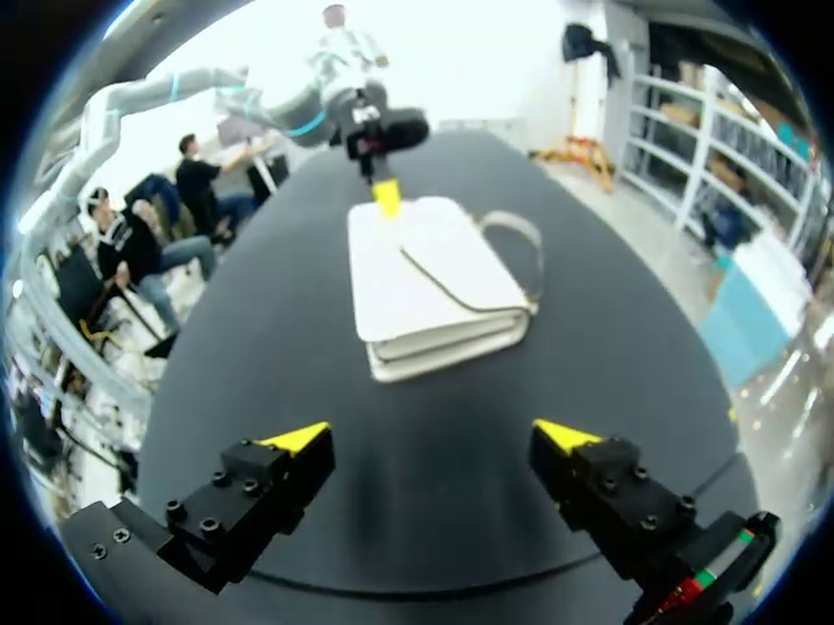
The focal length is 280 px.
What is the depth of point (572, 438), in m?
0.085
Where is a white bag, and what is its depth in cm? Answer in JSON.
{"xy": [438, 302], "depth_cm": 20.4}
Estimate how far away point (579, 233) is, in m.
0.359
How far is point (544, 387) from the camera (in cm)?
21.2
